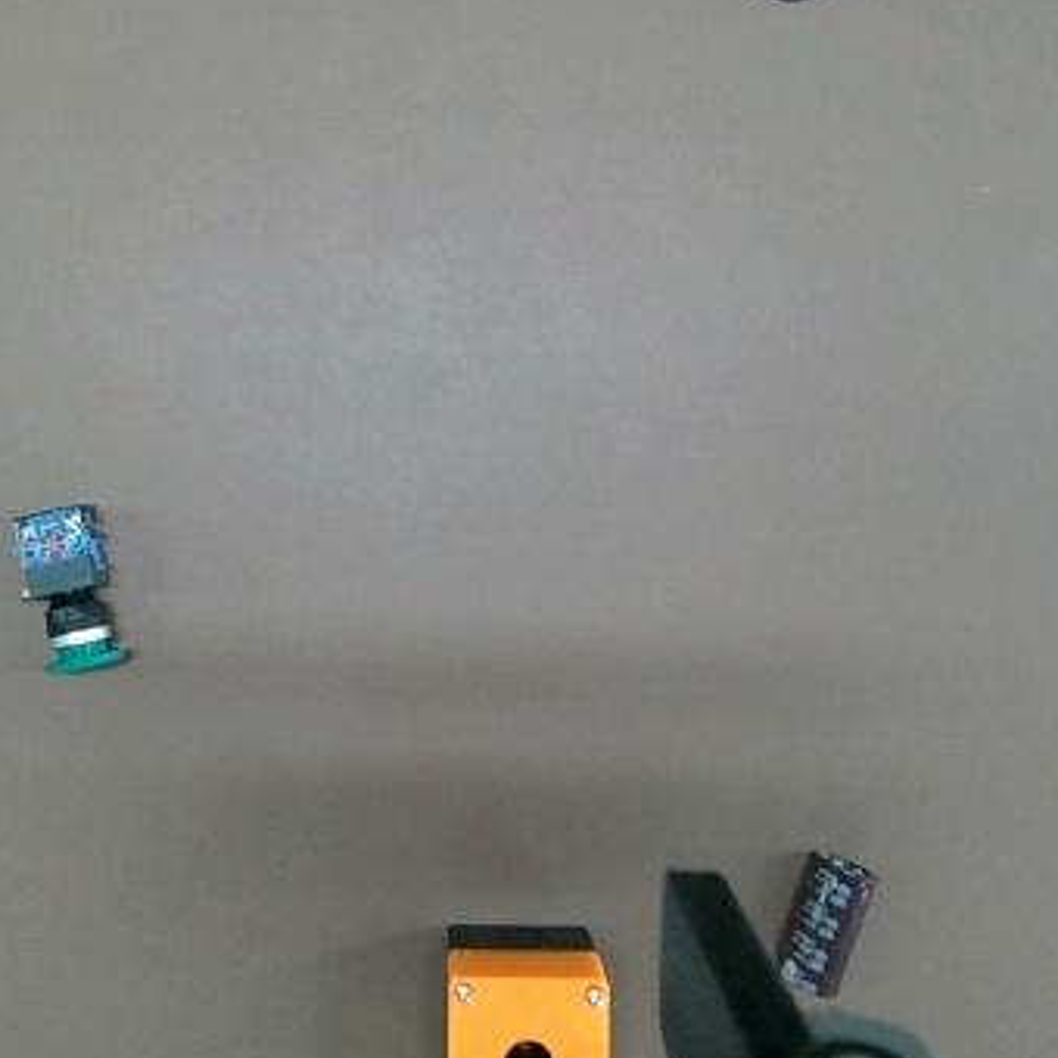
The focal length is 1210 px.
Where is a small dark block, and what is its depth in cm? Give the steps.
Location: (826, 922)
Edges: (787, 913), (858, 937)
Apparent size = √((858 - 787)² + (937 - 913)²) = 75 px
Actual size ≈ 3.4 cm
Distance from the camera = focal length · actual size / apparent size = 1210 · 3.4 / 75 = 54.9 cm
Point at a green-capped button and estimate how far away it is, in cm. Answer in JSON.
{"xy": [66, 595], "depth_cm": 57.8}
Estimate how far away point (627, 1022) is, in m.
0.598
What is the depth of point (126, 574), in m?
0.600
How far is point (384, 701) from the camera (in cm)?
59.8
